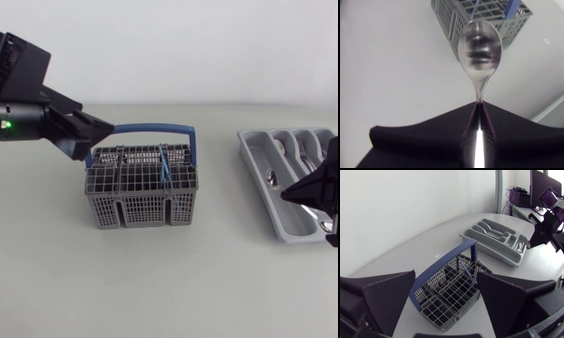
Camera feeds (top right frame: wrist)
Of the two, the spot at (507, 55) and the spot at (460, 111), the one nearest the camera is the spot at (460, 111).
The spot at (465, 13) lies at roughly 9 inches from the camera.
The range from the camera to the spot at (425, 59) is 13 inches.
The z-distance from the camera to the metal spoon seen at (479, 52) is 4 inches.
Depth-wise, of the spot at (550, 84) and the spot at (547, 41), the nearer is the spot at (550, 84).
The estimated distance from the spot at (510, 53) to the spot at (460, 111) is 13 inches.
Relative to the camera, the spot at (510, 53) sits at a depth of 14 inches.
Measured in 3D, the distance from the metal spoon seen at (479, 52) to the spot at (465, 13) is 6 inches.
